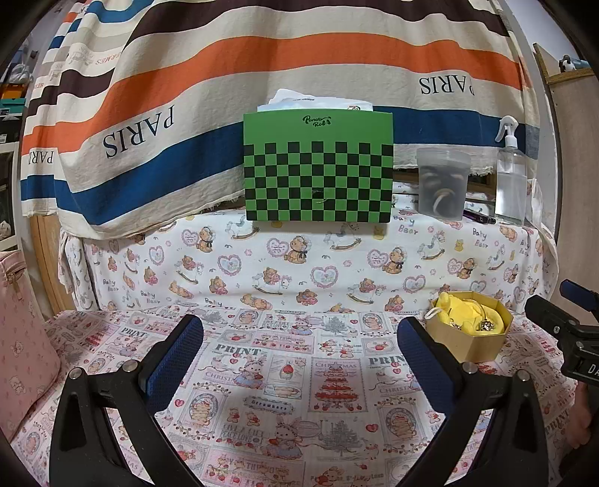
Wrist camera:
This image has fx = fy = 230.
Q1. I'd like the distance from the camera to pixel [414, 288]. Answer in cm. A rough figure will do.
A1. 30 cm

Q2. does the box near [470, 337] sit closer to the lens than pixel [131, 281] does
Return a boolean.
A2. True

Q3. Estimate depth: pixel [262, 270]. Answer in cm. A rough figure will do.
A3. 31 cm

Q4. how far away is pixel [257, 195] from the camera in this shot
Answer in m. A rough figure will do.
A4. 0.26 m

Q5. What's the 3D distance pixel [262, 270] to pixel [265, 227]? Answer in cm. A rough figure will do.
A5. 6 cm

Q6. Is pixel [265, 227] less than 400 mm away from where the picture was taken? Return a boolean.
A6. True

